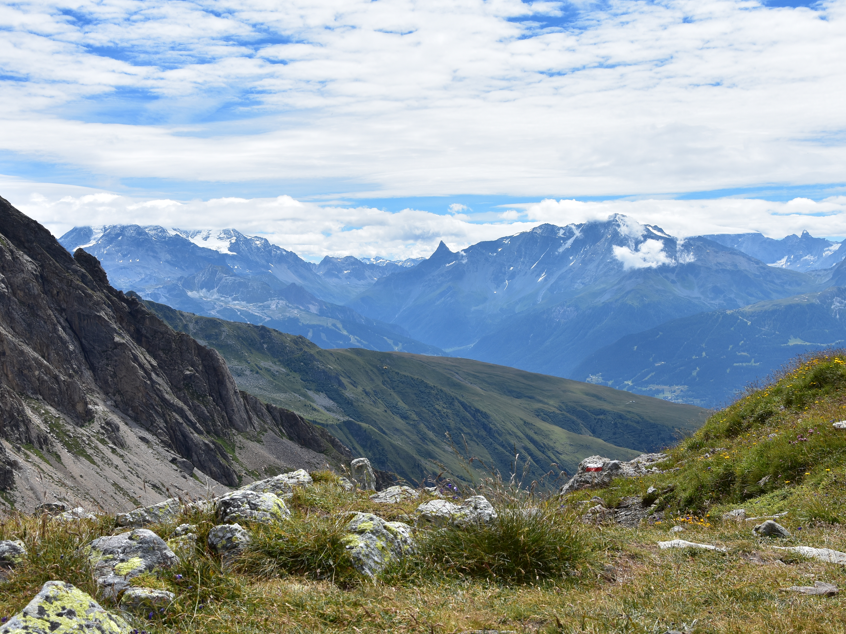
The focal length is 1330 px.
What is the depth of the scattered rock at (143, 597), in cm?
616.0
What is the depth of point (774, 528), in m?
9.14
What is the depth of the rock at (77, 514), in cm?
835.9
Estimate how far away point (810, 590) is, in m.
6.37
